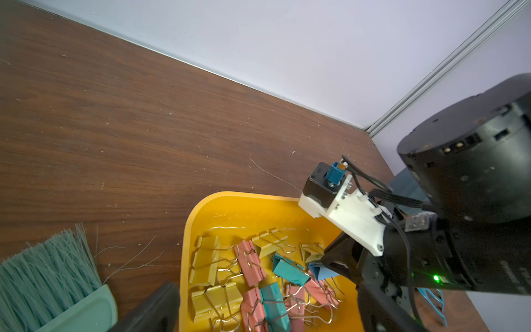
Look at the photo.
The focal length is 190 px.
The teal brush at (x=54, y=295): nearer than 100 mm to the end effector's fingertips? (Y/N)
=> N
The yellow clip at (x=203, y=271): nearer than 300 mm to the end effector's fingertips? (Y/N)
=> Y
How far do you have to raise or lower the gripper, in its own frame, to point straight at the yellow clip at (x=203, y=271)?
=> down 97 mm
